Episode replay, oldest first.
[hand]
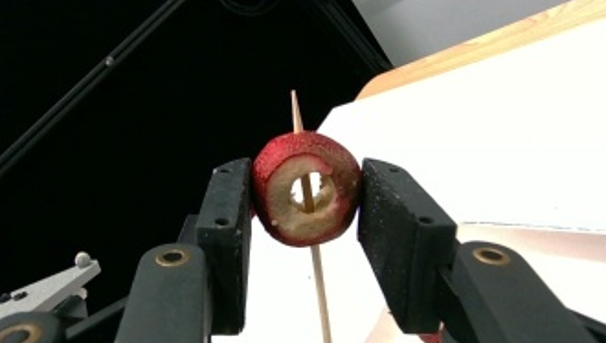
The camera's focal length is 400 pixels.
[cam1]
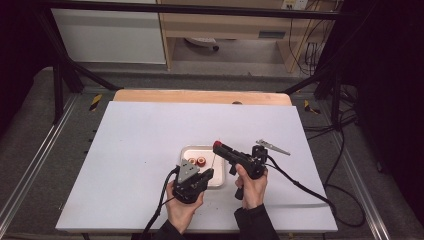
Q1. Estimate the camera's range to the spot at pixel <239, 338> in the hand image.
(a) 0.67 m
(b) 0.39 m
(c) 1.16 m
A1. (b) 0.39 m

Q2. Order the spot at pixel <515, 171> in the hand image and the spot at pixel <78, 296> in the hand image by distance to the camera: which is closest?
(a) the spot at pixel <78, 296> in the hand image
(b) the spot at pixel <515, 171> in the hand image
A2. (a) the spot at pixel <78, 296> in the hand image

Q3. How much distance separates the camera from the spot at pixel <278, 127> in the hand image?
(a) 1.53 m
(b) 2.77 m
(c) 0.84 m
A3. (a) 1.53 m

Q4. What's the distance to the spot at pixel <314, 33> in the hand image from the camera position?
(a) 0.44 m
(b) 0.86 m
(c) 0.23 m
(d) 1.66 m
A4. (d) 1.66 m

